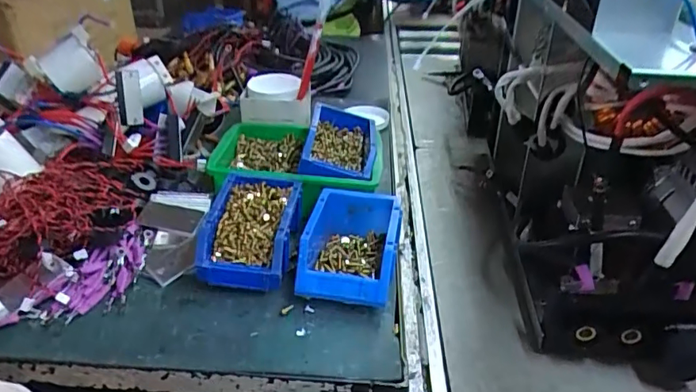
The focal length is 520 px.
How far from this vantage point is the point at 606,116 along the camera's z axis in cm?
60.0

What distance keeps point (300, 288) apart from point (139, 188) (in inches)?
12.55

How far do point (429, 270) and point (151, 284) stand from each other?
14.16 inches

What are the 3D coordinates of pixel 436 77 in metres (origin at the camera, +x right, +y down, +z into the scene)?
(0.262, -0.351, 1.531)

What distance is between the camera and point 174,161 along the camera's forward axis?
2.744 feet

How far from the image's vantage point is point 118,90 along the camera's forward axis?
767 millimetres

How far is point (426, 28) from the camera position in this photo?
1845 millimetres

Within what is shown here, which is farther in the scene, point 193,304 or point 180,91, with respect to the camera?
point 180,91

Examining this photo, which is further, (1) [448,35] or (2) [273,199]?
(1) [448,35]

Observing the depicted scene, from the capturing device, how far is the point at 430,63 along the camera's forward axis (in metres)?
1.458

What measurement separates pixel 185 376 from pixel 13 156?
1.381 feet

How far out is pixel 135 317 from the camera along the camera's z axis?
584 millimetres

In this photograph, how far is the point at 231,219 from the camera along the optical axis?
2.090 feet

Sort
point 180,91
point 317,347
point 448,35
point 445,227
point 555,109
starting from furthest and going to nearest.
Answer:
point 448,35 → point 180,91 → point 445,227 → point 555,109 → point 317,347

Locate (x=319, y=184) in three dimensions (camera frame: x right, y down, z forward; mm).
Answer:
(-39, -16, 723)

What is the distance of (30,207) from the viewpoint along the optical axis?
611 mm

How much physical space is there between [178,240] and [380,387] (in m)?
0.334

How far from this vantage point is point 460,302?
0.656 meters

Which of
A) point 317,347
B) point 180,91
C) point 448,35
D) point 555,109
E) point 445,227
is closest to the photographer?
point 317,347

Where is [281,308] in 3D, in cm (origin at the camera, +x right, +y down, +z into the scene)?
(-7.7, 12.8, 59.2)

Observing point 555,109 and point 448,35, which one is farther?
point 448,35

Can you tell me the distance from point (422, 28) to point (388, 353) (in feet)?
4.913

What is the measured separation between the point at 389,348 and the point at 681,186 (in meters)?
0.410
